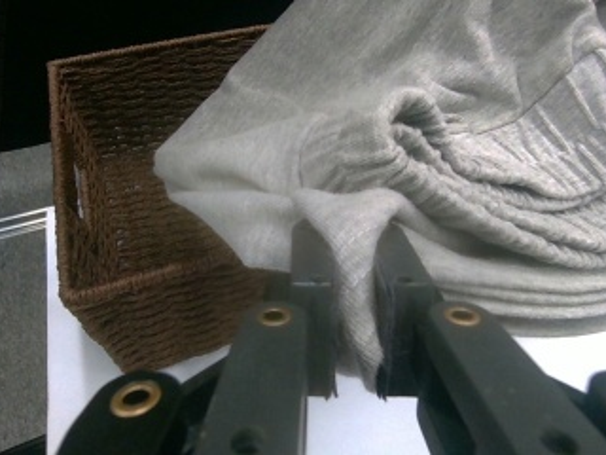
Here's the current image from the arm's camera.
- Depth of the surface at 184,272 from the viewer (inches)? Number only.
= 9.0
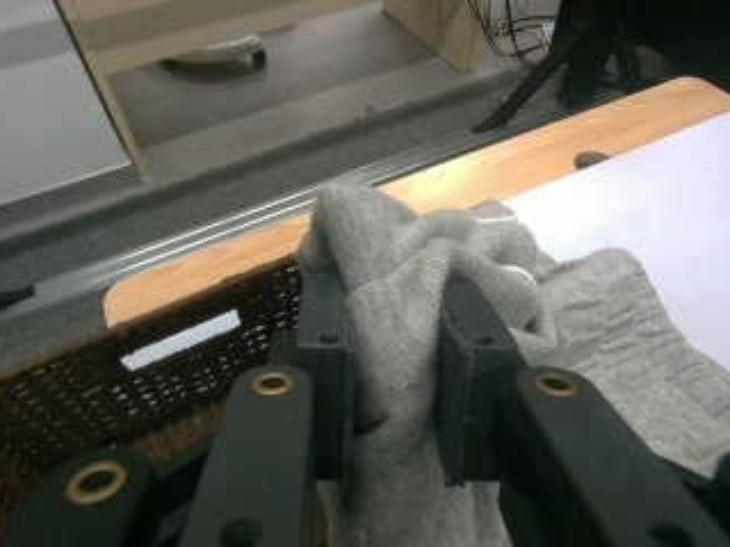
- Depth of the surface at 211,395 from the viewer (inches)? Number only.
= 14.5
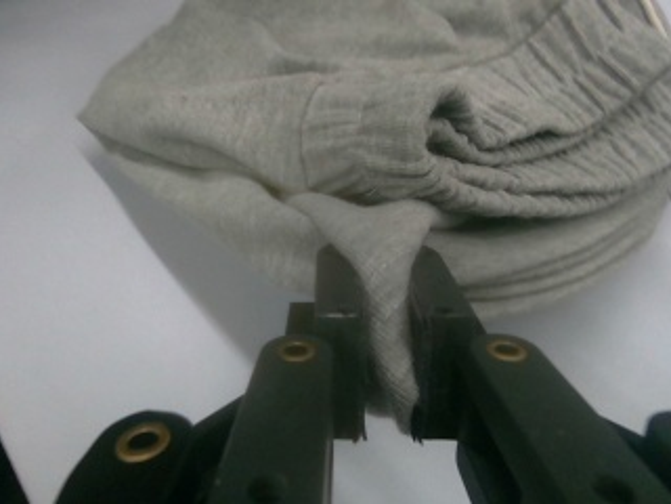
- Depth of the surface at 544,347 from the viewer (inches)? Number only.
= 6.8
